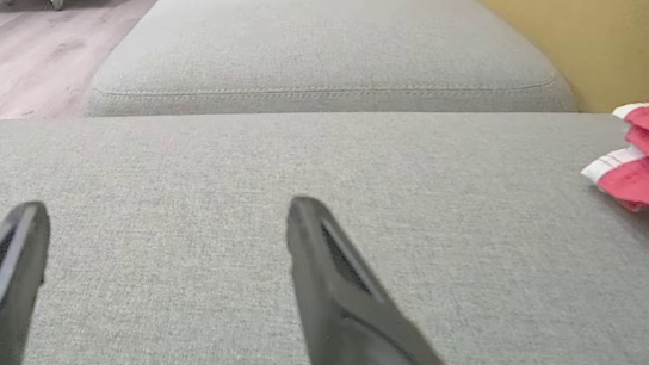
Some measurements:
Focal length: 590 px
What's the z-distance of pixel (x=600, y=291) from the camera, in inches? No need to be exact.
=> 12 in
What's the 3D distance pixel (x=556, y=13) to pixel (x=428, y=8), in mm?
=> 152 mm
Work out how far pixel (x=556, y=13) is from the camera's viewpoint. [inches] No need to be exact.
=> 32 in
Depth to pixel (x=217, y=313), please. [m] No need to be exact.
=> 0.26 m
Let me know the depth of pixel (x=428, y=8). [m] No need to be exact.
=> 0.87 m
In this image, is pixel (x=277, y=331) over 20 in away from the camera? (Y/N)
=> N
